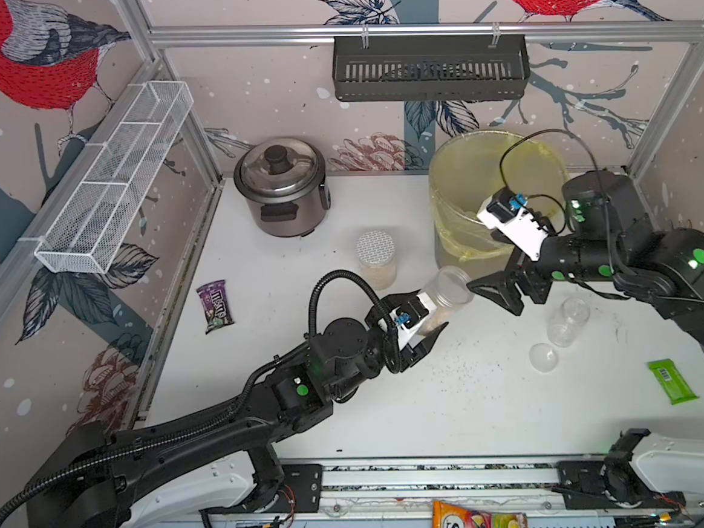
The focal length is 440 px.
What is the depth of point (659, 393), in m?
0.85
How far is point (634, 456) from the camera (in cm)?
63.5
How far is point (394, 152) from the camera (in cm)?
123.6
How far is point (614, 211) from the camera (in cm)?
45.1
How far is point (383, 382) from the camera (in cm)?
86.8
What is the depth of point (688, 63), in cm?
99.6
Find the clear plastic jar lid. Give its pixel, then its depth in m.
(541, 357), 0.903 m
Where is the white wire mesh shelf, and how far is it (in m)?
(160, 106), 0.948 m
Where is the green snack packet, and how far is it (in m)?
(678, 391), 0.845 m
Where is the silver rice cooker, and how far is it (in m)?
(281, 180), 0.987 m
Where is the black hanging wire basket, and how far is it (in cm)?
(403, 68), 108.0 cm
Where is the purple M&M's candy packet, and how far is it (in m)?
(217, 314), 0.947 m
